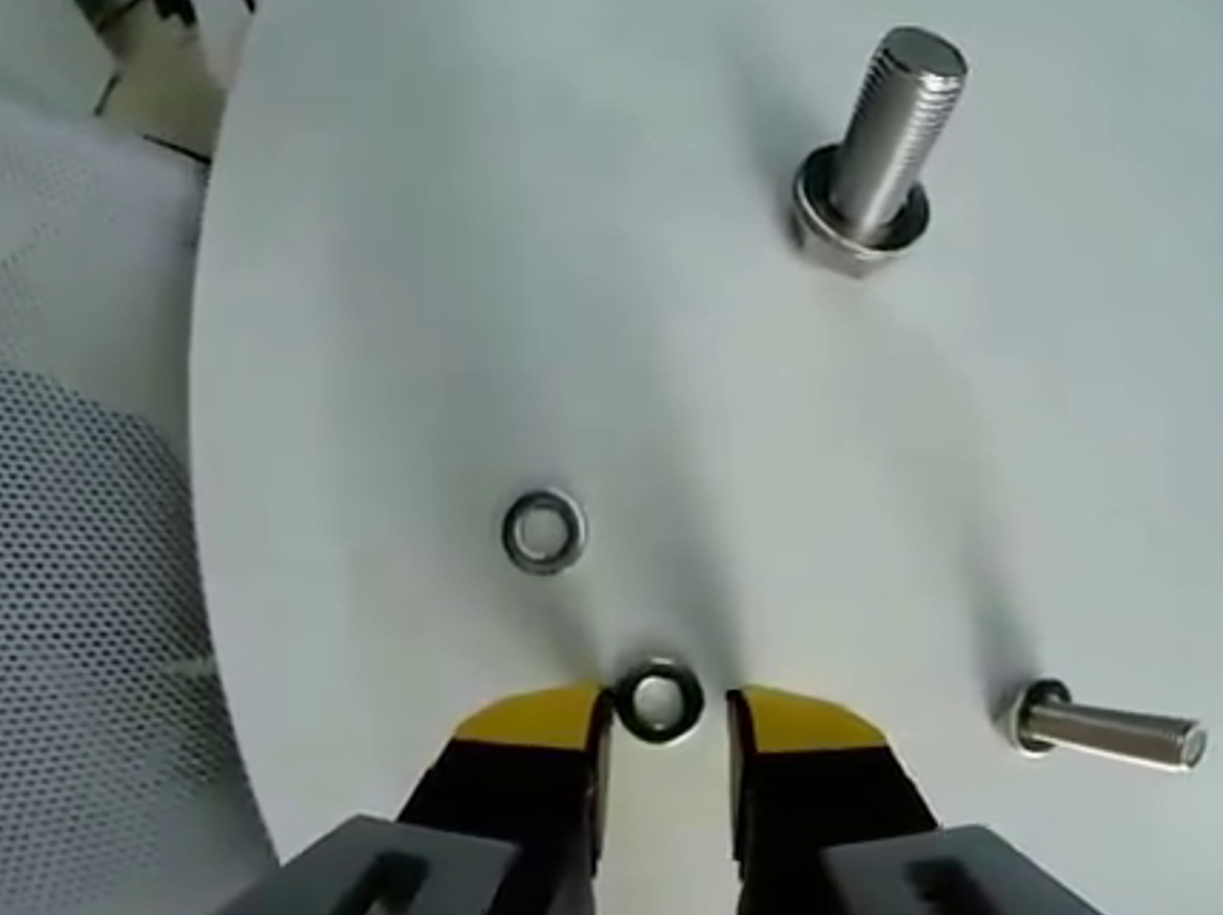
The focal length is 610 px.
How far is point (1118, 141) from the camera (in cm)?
17.2
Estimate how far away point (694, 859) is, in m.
0.11
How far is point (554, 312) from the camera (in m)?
0.15
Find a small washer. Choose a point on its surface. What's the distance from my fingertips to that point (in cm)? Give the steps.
Where the fingertips would meet: at (661, 706), depth ≈ 12.5 cm
Small washer: at (543, 528), depth ≈ 13.5 cm
Ahead = object depth − fingertip depth = 13.5 − 12.5 = 1.0 cm
Right of the fingertips ≈ -2.7 cm
Down from the fingertips ≈ -3.9 cm
Distance = √(ahead² + right² + down²) = √(1.0² + (-2.7)² + (-3.9)²) = 4.8 cm
